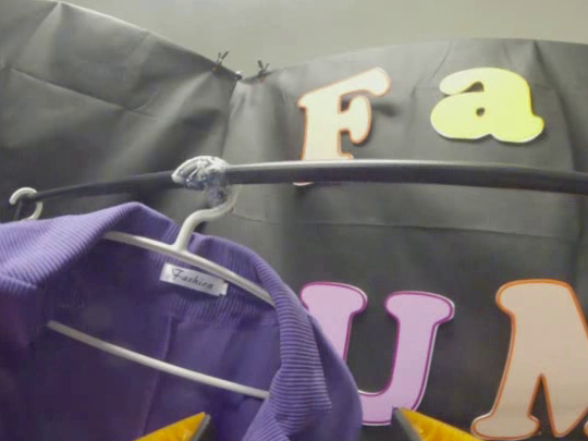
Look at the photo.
**Question:** Next, the distance between the surface at (36, 193) and the surface at (291, 148). I need it in inches.
**Answer:** 24.4

**Question:** Next, the distance between the surface at (485, 352) and the surface at (146, 223). I need it in inches.
**Answer:** 19.8

**Question:** Next, the distance between the surface at (454, 397) and the surface at (412, 71). I need it in inches.
**Answer:** 33.2

**Question:** How far into the scene is the surface at (485, 352), counting from the camera, in inches?
**Answer:** 17.4

